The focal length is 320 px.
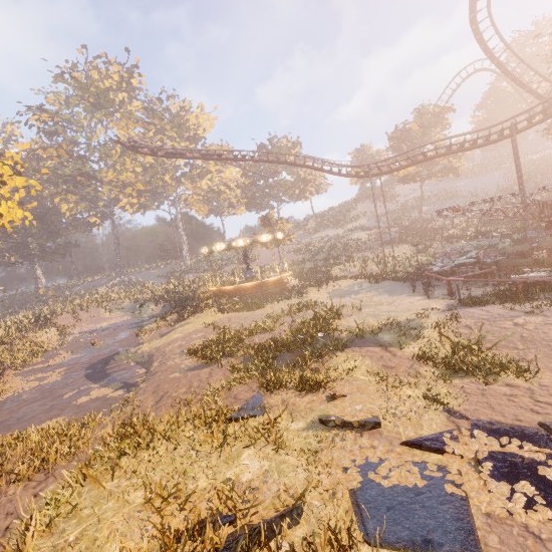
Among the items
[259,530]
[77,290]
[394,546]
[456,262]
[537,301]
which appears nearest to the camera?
[394,546]

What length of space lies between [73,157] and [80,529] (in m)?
56.7

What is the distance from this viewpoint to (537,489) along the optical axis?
465 cm

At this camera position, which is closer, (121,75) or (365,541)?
(365,541)

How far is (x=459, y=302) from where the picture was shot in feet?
45.0

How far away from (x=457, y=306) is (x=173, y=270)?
184 ft

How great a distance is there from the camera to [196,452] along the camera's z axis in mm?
6323

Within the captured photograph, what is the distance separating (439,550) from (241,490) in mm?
2832

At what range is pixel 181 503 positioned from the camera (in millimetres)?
4935

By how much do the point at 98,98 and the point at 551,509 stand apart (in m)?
70.6

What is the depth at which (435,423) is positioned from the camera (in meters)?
6.49

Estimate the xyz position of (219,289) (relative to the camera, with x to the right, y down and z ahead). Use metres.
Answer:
(-4.93, 1.12, 27.48)

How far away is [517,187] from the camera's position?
5014cm

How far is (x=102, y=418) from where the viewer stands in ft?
33.2

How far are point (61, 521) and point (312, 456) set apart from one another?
13.3 feet

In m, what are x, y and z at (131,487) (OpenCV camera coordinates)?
(-2.36, 3.43, 5.29)

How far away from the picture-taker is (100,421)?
9888 mm

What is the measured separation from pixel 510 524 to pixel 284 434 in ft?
12.0

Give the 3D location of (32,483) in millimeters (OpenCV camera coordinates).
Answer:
(-5085, 4307, 6668)

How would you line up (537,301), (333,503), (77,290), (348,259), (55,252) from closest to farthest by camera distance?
(333,503) < (537,301) < (348,259) < (55,252) < (77,290)

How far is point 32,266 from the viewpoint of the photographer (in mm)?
52364

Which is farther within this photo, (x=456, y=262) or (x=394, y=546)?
(x=456, y=262)

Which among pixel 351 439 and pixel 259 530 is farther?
pixel 351 439
